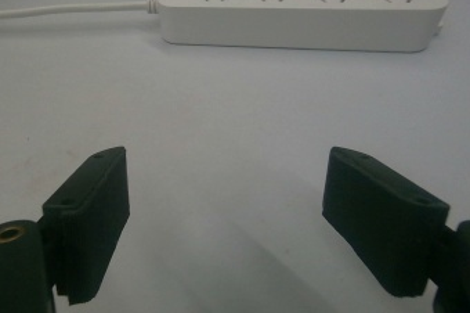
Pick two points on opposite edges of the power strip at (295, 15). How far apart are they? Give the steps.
Real size: about 19.1 cm
Edge pixels: (161, 15), (441, 15)
Size in pixels = 441 - 161 = 280 px
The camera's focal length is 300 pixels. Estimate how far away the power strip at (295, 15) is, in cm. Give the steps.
Distance = focal length * real size / size in pixels = 300 * 19.1 / 280 = 20.5 cm
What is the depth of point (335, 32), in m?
0.212
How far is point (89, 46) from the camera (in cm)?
25.1
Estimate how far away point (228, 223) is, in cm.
13.4
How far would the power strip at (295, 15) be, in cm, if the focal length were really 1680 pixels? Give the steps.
Distance = focal length * real size / size in pixels = 1680 * 19.1 / 280 = 114.6 cm
